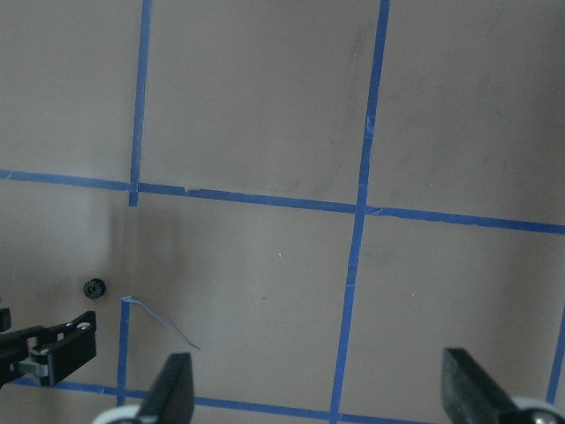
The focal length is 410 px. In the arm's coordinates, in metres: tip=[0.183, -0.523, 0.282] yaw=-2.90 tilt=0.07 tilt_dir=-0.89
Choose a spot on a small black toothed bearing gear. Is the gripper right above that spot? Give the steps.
Small black toothed bearing gear: at (94, 287)
Where the gripper would land: (304, 252)
Gap right in the picture ≈ -0.232 m
Gap up in the picture ≈ -0.034 m
Picture right, in the arm's axes = (cos(yaw), sin(yaw)) = (cos(-2.90), sin(-2.90)) = (-0.971, -0.239)
Picture up, in the arm's axes = (-sin(yaw), cos(yaw)) = (0.239, -0.971)
Move = gap right * picture right + gap up * picture up = -0.232 * (-0.971, -0.239) + (-0.034) * (0.239, -0.971) = (0.217, 0.088) m
New position = tip + move = (0.183, -0.523) + (0.217, 0.088) = (0.400, -0.435) m
Length of the move = sqrt(0.217^2 + 0.088^2) = 0.234 m
Lined up (within 0.02 m)? 0.234 >= 0.02, so no
